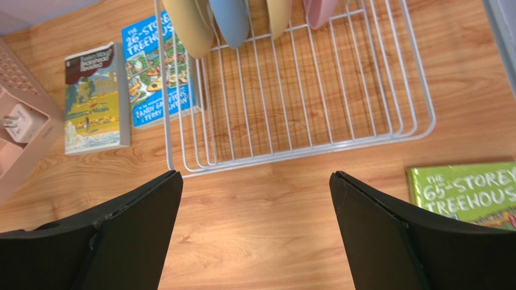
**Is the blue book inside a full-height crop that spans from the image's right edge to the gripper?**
no

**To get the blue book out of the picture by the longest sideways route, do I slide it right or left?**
right

